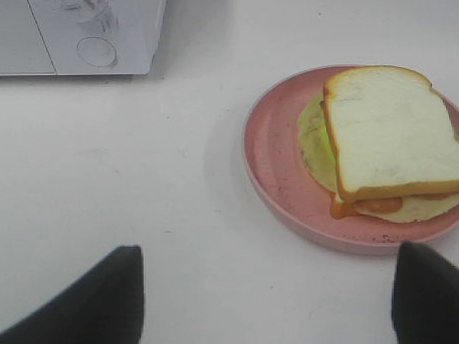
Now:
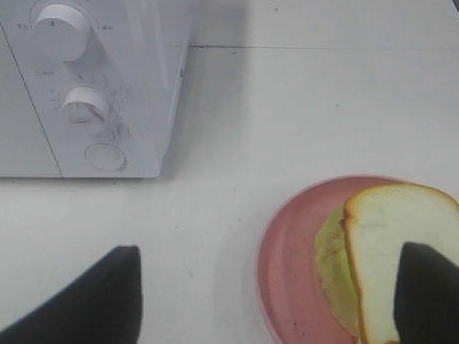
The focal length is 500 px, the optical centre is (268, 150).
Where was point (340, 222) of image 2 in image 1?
[321, 103]
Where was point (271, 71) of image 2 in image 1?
out of view
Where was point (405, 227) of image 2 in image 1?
[379, 100]
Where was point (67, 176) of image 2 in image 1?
[62, 74]
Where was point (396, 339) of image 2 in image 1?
[368, 186]
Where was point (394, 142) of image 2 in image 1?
[372, 43]
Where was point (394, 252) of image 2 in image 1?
[368, 119]
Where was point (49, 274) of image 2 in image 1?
[51, 157]
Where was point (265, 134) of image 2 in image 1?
[250, 39]
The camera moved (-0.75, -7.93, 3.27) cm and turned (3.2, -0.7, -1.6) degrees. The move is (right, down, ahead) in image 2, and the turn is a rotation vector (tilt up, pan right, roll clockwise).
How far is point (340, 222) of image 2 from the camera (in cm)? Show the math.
Match in image 1: (321, 103)
Lens distortion: small
With the camera's turn undone = (321, 103) rotated by (-3.2, 0.7, 1.6) degrees = (328, 133)
Shift in y = 133 - 222 = -89 px
Pixels from centre = 133 - 150 = -17 px
Depth = (focal length * move down - pixels from centre * move ahead) / shift = (500 * (-7.93) - (-17) * 3.27) / (-89) = (-3965 - (-55.59)) / (-89) = -3909.41 / (-89) = 43.9 cm
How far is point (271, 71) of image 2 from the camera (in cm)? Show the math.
Match in image 1: out of view, so can't triangulate
Estimated depth ~ 63.6 cm
